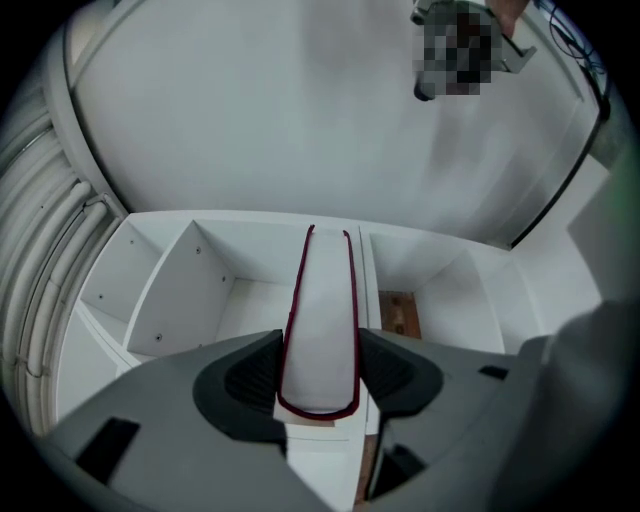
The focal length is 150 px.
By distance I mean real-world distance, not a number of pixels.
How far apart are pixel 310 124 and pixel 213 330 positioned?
0.655m

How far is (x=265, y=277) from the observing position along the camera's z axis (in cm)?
41.6

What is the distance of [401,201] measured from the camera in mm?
558

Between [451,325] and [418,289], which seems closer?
[451,325]

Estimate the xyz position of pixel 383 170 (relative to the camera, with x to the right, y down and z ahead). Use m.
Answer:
(0.227, -0.302, 0.472)

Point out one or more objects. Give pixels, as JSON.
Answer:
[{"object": "book", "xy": [321, 331]}]

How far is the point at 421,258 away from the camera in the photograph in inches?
11.74

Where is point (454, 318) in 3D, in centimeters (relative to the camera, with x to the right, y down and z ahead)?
(30.2, 14.2, 25.7)

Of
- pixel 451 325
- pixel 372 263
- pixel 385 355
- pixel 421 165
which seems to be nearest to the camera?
pixel 385 355

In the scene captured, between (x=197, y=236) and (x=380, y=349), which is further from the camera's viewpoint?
(x=197, y=236)

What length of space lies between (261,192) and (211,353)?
64.3 cm

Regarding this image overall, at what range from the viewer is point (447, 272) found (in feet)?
1.004

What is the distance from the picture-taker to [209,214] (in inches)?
10.16

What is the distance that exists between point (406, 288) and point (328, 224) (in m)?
0.337

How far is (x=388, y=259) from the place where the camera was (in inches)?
12.20

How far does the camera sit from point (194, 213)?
10.22 inches

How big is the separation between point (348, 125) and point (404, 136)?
18.3 cm

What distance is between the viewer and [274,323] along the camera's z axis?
37.5cm
